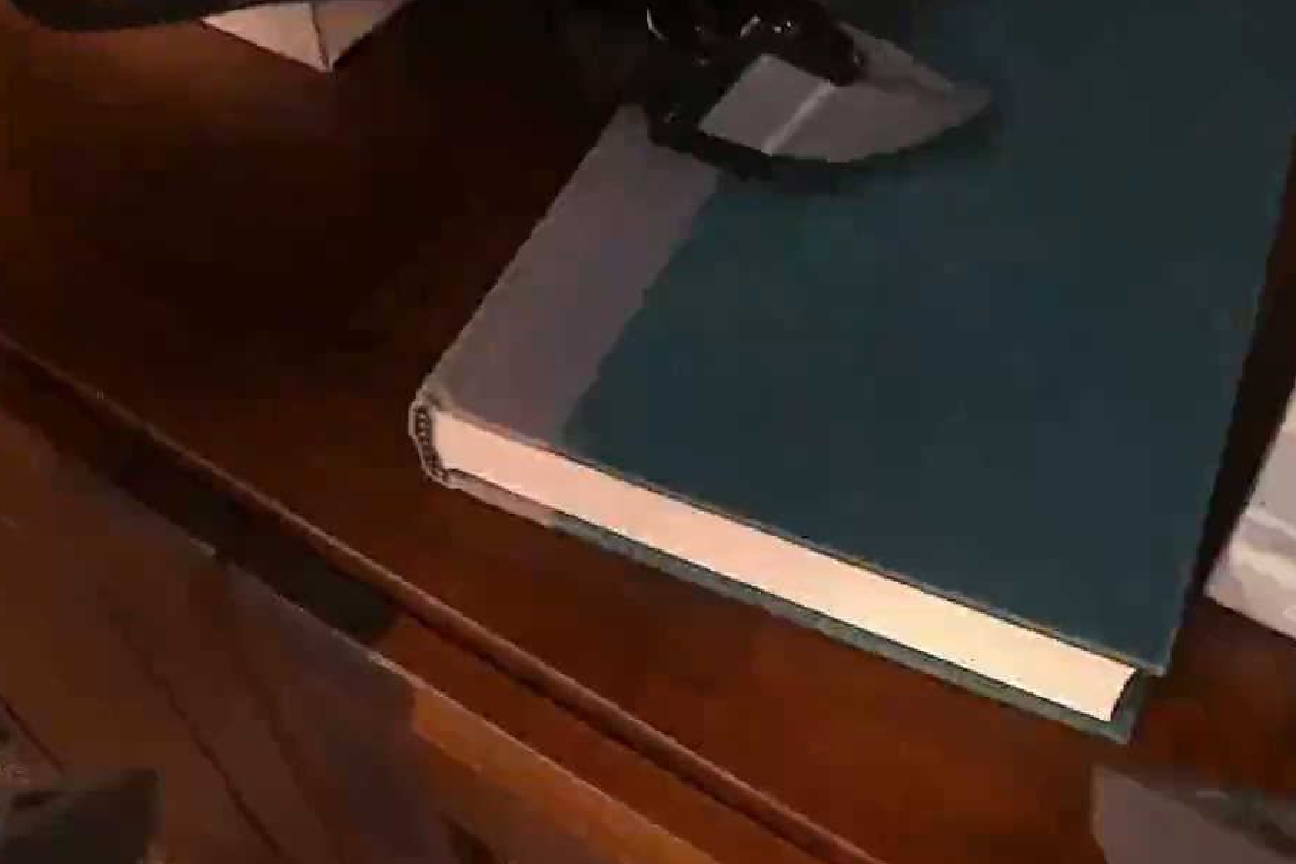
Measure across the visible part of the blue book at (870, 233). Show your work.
Real size ~ 15.7 cm
Edges: (602, 141), (1241, 361)
Size in pixels = sqrt((1241 - 602)**2 + (361 - 141)**2) = 676 px
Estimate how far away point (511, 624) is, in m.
0.299
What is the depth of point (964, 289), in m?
0.307
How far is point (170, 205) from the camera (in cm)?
38.3
